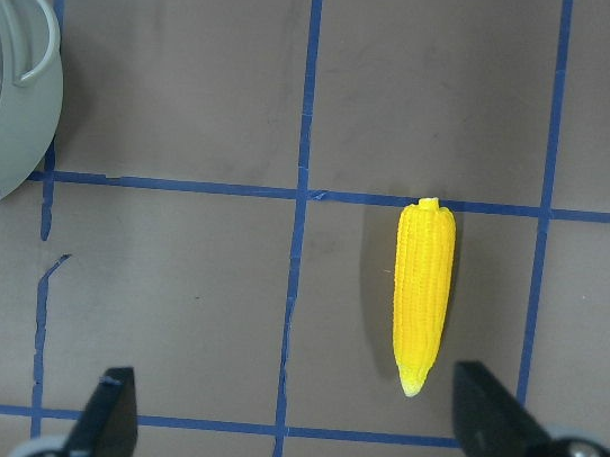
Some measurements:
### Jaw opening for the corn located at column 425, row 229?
4.6 centimetres

